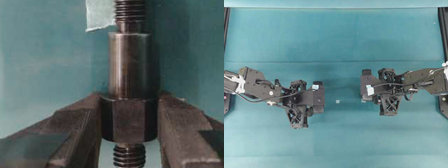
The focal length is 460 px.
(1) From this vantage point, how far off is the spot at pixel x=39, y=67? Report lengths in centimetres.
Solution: 16.4
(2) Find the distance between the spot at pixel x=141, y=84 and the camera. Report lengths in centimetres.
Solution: 16.4
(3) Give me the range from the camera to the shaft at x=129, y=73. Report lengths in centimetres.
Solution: 16.3
